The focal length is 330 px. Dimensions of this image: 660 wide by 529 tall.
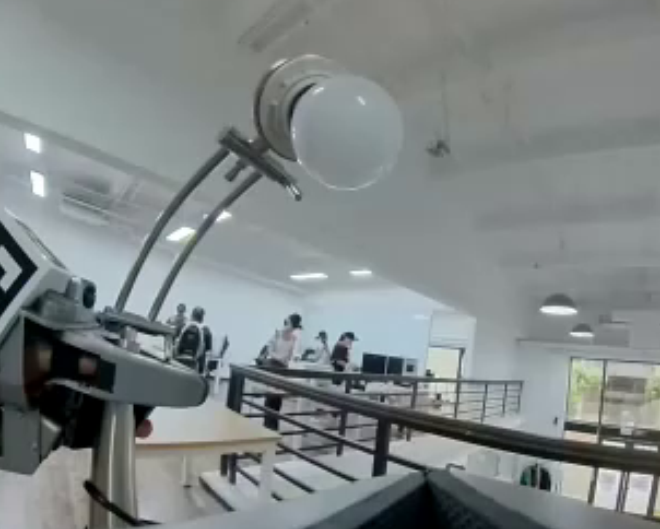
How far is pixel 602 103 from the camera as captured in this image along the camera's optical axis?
2.333 metres

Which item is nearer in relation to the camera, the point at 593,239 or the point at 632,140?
the point at 632,140

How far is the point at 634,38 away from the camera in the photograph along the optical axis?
5.132 ft

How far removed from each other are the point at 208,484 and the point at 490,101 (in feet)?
13.901

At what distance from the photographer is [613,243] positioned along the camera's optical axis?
418.8 cm

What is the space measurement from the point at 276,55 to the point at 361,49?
0.811 m

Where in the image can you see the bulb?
[337, 125]

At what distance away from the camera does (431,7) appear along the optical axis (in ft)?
7.047

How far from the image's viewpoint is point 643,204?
3.228 m

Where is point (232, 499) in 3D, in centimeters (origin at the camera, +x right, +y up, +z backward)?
(-79.2, -163.6, -208.2)

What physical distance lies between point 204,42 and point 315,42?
0.930 meters

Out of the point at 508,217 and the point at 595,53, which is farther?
the point at 508,217

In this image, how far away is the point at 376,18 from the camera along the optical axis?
238.9 centimetres

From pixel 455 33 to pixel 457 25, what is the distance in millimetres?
91

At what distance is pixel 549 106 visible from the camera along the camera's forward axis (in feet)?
8.716

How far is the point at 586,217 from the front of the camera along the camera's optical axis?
12.620 ft

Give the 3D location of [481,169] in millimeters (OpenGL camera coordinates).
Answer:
(1896, 1289, -3928)
